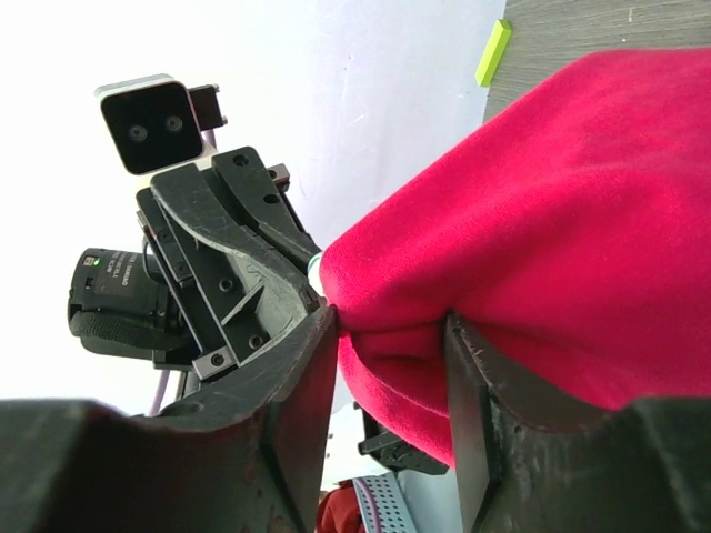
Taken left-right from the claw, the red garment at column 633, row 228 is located 64 mm to the right.
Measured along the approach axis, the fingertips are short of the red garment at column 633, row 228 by 6 mm.
